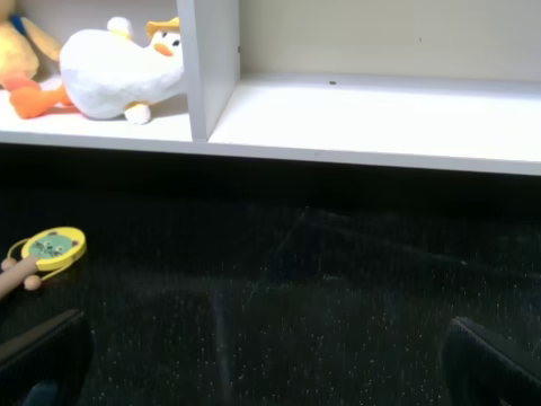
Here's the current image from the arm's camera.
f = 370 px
Say someone nudges the white duck plush straight away from the middle of the picture. Would it slide right or left?
A: right
B: left
B
Turn the image upside down: which of the white duck plush or the wooden-handled rattle drum would now appear lower?
A: the wooden-handled rattle drum
B: the white duck plush
B
Hand placement for shoving the white duck plush away from the gripper: left or right side of it, from the camera's view?
A: right
B: left
A
In the camera image, does the wooden-handled rattle drum fail to be on the gripper's right?
A: no
B: yes
B
Would nudging the wooden-handled rattle drum a little to the right in the camera's view make the gap between the wooden-handled rattle drum and the gripper smaller or larger?
A: larger
B: smaller
B
